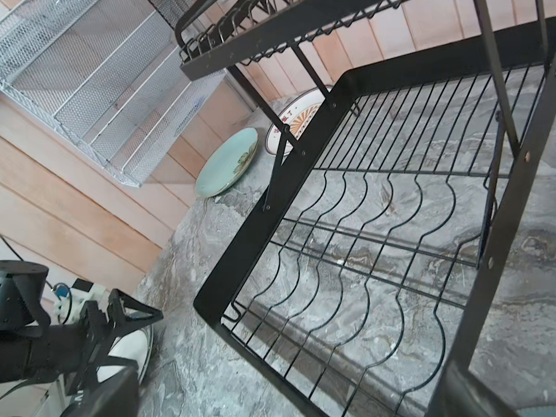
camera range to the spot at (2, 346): 14.1 in
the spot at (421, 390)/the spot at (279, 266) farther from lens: The spot at (279, 266)
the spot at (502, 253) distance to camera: 9.9 in
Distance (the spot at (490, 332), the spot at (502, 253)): 2.4 in
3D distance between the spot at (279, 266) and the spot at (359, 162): 7.3 in
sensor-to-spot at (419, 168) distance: 14.7 in
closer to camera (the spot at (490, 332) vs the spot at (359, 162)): The spot at (490, 332)
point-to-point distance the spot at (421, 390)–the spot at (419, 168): 9.0 in
